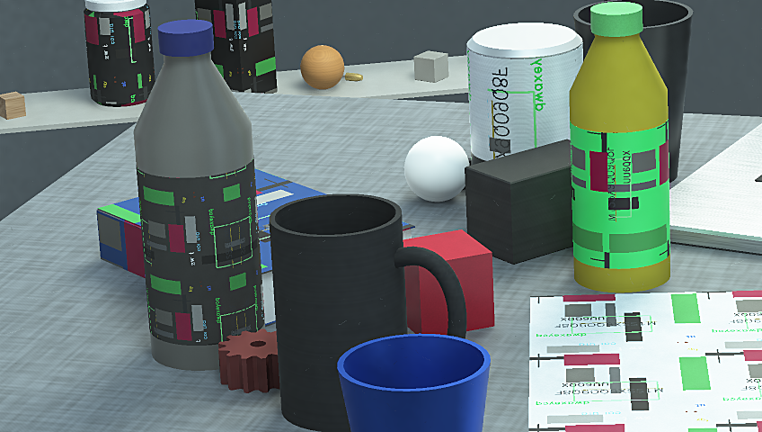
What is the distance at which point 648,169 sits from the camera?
61.84 inches

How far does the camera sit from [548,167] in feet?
5.42

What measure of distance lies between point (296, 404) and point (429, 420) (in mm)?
162

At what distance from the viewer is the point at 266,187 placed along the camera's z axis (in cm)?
170.6

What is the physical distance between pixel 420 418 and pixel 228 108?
0.28 meters

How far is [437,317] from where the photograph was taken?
1.53m

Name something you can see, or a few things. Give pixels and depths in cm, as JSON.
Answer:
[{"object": "block", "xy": [522, 202], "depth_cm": 163.8}, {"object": "gear", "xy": [250, 362], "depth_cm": 146.9}]

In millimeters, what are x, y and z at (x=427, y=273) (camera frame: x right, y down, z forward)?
(26, 32, 1524)

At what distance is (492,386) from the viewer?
4.806ft

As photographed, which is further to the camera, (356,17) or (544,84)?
(356,17)

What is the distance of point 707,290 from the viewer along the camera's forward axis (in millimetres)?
1588

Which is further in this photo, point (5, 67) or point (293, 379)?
point (5, 67)

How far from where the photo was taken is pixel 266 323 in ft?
5.15

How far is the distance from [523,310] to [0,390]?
1.003ft

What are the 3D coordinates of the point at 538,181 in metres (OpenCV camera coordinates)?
(0.096, -0.021, 1.641)

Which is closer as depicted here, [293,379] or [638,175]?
[293,379]

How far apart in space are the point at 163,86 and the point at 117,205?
0.738 ft

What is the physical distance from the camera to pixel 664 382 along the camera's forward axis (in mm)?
1458
